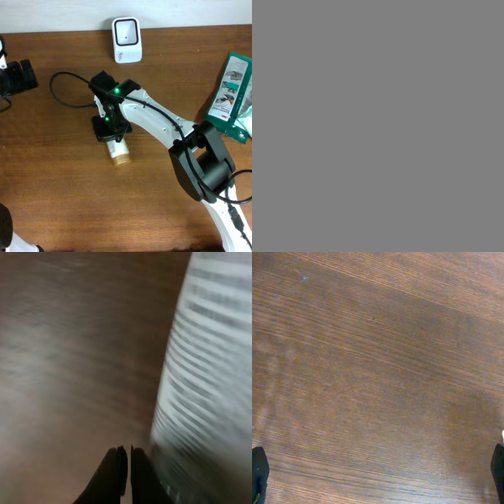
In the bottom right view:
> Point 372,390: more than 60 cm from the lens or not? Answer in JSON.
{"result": false}
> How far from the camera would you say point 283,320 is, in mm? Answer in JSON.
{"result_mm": 295}
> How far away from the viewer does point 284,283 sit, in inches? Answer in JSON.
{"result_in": 11.8}
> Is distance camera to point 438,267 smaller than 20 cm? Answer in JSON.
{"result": false}
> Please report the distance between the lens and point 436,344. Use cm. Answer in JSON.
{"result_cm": 31.4}
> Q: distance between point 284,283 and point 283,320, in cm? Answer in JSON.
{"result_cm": 5.0}
